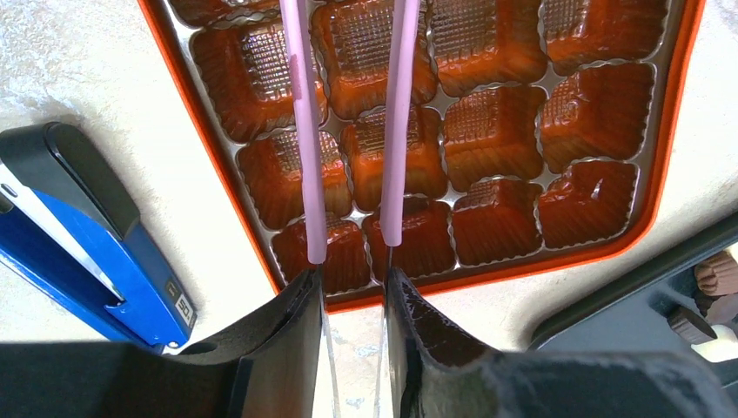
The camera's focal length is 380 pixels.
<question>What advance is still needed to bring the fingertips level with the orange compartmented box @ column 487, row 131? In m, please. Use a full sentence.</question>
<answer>Depth-wise, along the approach, the orange compartmented box @ column 487, row 131 lies in front of the fingers by 0.09 m.</answer>
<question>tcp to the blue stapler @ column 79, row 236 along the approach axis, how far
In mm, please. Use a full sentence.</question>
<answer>Depth-wise, along the approach, the blue stapler @ column 79, row 236 lies in front of the fingers by 39 mm.</answer>
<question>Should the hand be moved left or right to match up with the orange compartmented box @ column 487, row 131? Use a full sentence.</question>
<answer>The lateral correction needed for the orange compartmented box @ column 487, row 131 is to the right.</answer>
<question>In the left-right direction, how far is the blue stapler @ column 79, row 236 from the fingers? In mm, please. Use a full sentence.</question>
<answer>In the left-right direction, the blue stapler @ column 79, row 236 is displaced from the claw by 145 mm left.</answer>
